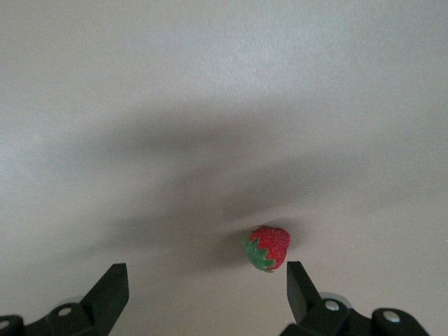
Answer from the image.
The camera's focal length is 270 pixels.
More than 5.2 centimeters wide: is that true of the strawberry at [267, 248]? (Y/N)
N
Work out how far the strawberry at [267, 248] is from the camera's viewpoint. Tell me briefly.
The distance from the camera to the strawberry at [267, 248] is 0.196 meters.
